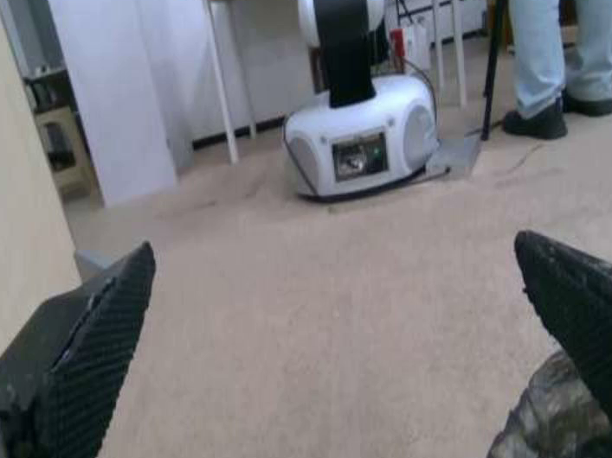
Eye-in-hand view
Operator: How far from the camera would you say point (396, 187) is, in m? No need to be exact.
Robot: Approximately 1.42 meters.
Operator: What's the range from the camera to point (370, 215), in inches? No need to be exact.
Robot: Approximately 51 inches.
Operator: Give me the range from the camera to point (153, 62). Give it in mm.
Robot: Approximately 2197 millimeters.
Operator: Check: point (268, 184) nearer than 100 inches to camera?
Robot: Yes.
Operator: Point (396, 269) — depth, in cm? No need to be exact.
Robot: Approximately 102 centimeters.
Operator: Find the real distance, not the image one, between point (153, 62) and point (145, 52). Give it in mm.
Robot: Approximately 90 millimeters.
